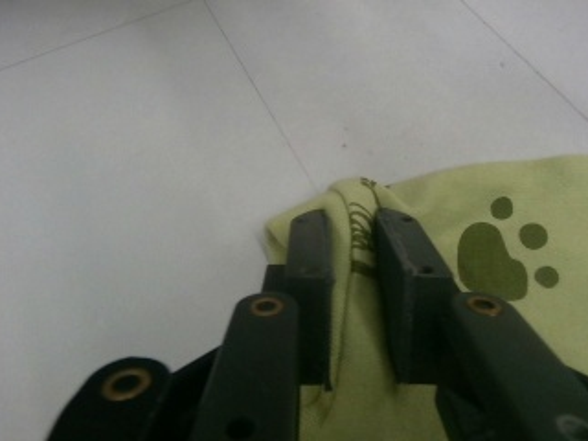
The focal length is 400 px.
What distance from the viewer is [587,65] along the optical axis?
0.137 metres

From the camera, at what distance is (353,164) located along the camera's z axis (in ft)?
0.425

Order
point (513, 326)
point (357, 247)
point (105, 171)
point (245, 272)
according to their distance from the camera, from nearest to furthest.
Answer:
point (513, 326) → point (357, 247) → point (245, 272) → point (105, 171)

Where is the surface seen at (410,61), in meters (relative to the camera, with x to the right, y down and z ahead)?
(0.043, -0.059, 0.146)

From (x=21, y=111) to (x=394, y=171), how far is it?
0.141 meters

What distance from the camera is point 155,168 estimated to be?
0.137 metres

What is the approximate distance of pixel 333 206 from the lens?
99 mm

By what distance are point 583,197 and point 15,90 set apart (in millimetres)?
204

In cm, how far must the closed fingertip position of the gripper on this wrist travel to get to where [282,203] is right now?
2.6

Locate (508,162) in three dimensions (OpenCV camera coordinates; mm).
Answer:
(66, -18, 120)

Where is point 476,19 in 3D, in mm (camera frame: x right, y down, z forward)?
(71, -79, 152)

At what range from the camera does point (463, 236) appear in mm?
96

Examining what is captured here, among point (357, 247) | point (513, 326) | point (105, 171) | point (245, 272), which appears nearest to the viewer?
point (513, 326)

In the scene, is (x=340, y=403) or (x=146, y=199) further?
(x=146, y=199)

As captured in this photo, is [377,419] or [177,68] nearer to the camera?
[377,419]

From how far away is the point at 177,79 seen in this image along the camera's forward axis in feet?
0.504

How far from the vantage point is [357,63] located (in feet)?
0.486

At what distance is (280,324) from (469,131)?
0.333ft

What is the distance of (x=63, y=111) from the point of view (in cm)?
15.3

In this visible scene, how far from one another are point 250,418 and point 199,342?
0.222ft

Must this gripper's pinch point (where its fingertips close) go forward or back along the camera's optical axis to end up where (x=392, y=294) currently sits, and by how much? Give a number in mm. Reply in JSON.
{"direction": "back", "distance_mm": 33}

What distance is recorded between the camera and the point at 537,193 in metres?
0.108

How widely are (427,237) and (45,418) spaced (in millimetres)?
108

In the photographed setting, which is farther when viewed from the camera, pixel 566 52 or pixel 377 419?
pixel 566 52

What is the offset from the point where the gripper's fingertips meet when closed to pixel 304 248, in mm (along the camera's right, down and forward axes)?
(-12, 0, -28)

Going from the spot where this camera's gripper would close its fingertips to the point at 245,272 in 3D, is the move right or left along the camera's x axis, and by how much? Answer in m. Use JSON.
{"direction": "left", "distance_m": 0.028}

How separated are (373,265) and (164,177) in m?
0.080
